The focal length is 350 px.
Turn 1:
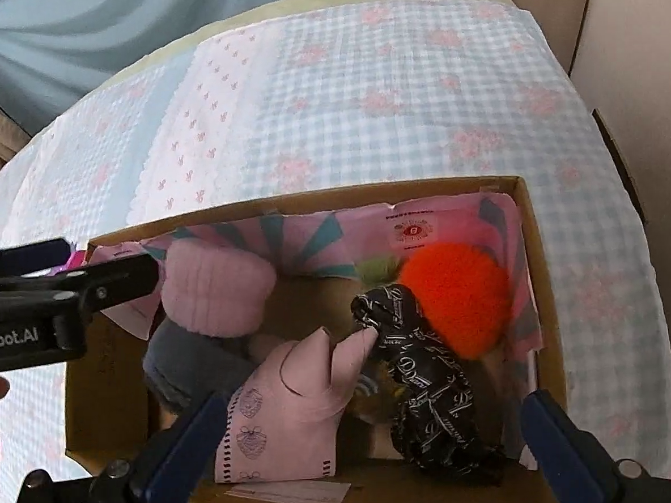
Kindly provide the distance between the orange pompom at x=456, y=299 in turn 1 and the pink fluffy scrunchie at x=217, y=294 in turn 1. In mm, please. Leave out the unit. 134
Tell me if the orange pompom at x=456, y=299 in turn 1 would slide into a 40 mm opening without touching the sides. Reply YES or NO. NO.
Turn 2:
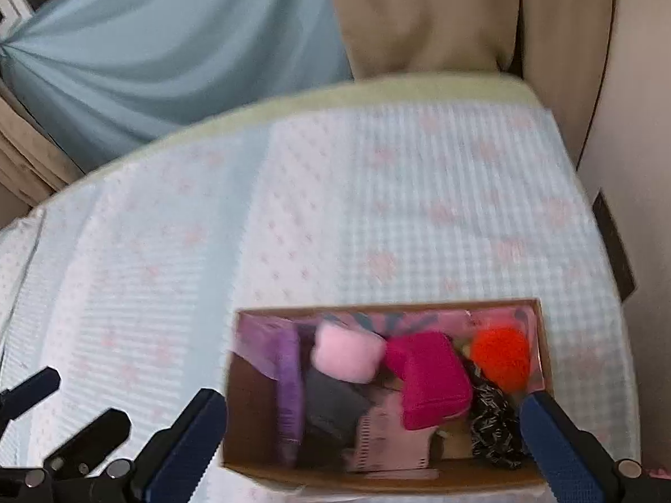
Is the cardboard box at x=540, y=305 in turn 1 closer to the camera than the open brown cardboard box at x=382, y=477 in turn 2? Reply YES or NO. YES.
